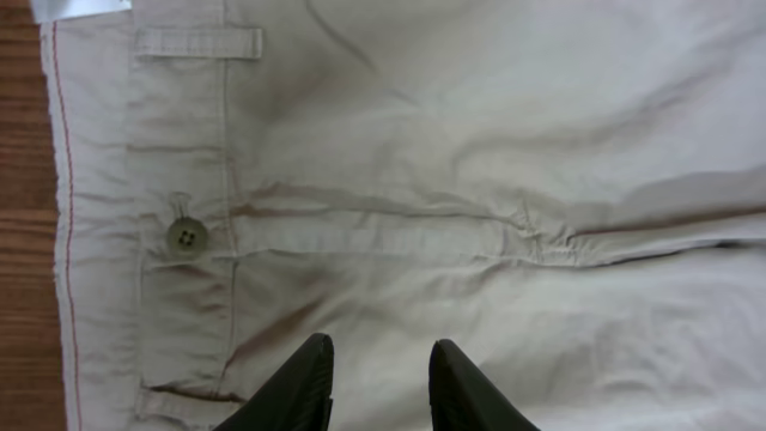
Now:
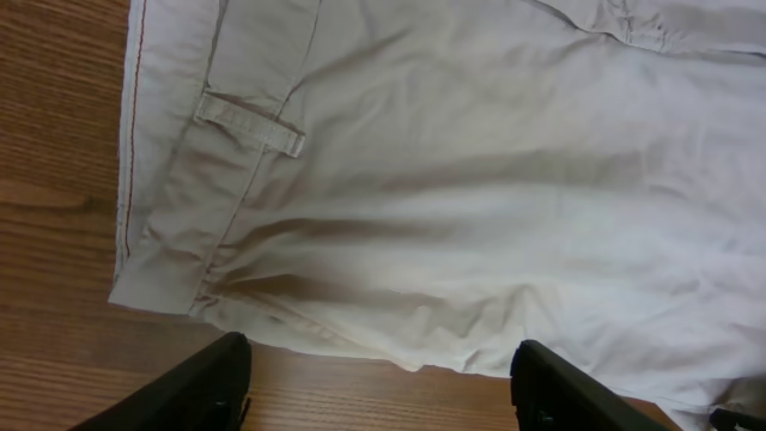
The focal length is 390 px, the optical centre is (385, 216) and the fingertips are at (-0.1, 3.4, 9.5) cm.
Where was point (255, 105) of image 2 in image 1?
[192, 388]
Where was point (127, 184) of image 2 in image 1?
out of view
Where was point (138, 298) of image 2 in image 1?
out of view
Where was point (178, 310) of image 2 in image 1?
out of view
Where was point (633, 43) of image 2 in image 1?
[546, 262]
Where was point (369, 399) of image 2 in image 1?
out of view
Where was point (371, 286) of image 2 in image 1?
out of view
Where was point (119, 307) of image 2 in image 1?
out of view
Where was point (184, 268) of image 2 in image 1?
out of view
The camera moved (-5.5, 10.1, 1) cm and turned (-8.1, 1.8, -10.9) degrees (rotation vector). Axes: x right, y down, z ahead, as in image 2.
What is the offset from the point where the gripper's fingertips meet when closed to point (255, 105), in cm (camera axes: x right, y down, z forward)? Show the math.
In image 1: (192, 388)
Lens distortion: small
Corrected for the turn = (192, 388) rotated by (8.1, -1.8, 10.9) degrees = (162, 289)
Shift in y = 289 - 105 = 184 px
Pixels from centre = 289 - 216 = 73 px
Depth = (focal length · move down - pixels from centre · move ahead) / shift = (390 · 10.1 - 73 · 1) / 184 = (3939 - 73) / 184 = 3866 / 184 = 21.0 cm
Right of the camera = (x - centre x) · depth / focal length = (255 - 385) · 21.0 / 390 = -7.0 cm
Down from the camera = (y - centre y) · depth / focal length = (105 - 216) · 21.0 / 390 = -6.0 cm
Offset = (right, down, depth) - fingertips = (-7.0, -6.0, 21.0) - (-0.1, 3.4, 9.5) = (-6.9, -9.4, 11.5) cm
Would closing now pinch that exact spot? no
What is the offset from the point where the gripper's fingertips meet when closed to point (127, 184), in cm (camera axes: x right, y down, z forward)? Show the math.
In image 1: out of view, so can't triangulate
Depth by eye ≈ 21.4 cm
Right of the camera = (x - centre x) · depth / focal length = (127 - 385) · 21.4 / 390 = -14.2 cm
Down from the camera = (y - centre y) · depth / focal length = (184 - 216) · 21.4 / 390 = -1.8 cm
Offset = (right, down, depth) - fingertips = (-14.2, -1.8, 21.4) - (-0.1, 3.4, 9.5) = (-14.1, -5.2, 11.9) cm
Would closing now pinch that exact spot? no
